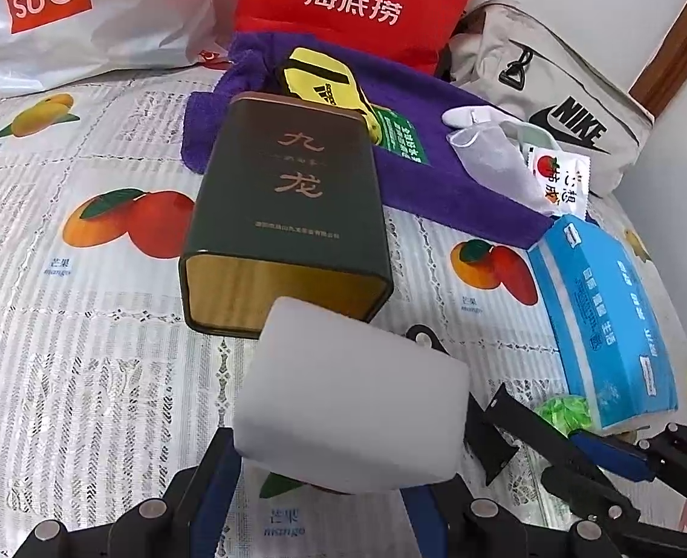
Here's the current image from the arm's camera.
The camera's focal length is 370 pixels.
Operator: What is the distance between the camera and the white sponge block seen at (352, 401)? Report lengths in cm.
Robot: 7.1 cm, roughly.
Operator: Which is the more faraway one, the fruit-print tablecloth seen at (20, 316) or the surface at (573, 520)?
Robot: The surface at (573, 520).
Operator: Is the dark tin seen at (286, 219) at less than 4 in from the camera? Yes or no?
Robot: no
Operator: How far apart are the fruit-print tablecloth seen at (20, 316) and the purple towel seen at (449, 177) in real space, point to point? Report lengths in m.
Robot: Close to 0.269 m.
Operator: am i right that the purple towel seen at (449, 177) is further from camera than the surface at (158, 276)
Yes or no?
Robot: yes
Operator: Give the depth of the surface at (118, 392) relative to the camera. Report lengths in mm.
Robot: The surface at (118, 392) sits about 135 mm away.
